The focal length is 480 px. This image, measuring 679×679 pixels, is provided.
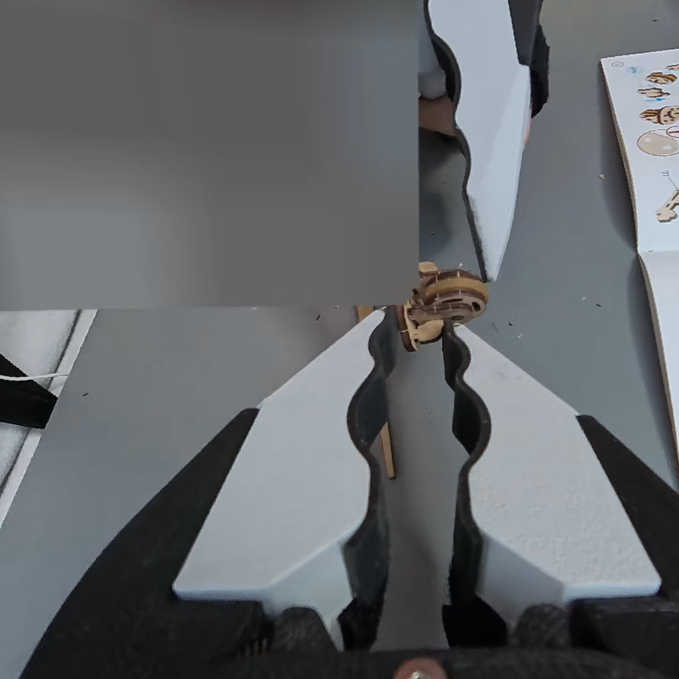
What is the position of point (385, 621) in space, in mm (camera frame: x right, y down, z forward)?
(16, 90, 148)

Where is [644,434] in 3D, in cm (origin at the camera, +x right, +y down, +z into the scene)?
(10.8, 3.3, 14.8)

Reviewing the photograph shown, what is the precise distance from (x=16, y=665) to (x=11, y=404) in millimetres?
100

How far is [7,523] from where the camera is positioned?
22.0cm

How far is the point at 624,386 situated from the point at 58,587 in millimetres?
222

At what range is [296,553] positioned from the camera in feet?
0.227

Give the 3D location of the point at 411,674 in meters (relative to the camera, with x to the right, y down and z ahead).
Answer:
(0.008, 0.037, 0.050)

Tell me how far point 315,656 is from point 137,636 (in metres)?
0.024

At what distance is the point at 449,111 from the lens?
0.212 m

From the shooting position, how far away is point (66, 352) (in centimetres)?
27.2

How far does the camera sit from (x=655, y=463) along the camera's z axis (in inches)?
5.58

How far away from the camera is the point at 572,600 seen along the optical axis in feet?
0.186

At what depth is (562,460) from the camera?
7.6 centimetres

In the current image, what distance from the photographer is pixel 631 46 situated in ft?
0.863

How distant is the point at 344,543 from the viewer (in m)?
0.069
